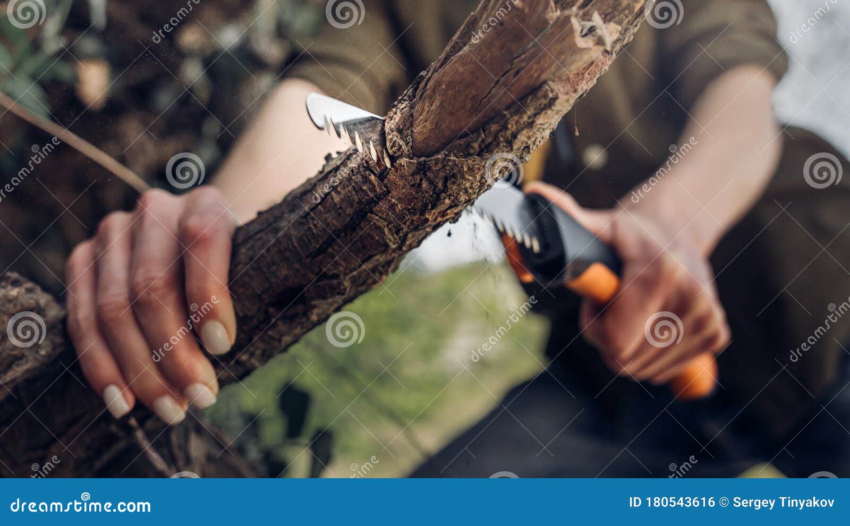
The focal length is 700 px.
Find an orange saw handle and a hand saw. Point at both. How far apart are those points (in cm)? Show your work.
Orange saw handle: at (597, 283), depth ≈ 43.5 cm
Hand saw: at (521, 233), depth ≈ 43.1 cm
Gap in the image plane ≈ 5.7 cm
Depth gap = 43.5 − 43.1 = 0.4 cm
Straight-line distance = √(gap in the image plane² + depth gap²) = √(5.7² + 0.4²) = 5.7 cm
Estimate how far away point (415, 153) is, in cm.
33.2
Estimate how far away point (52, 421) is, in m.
0.431
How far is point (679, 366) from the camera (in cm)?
44.9
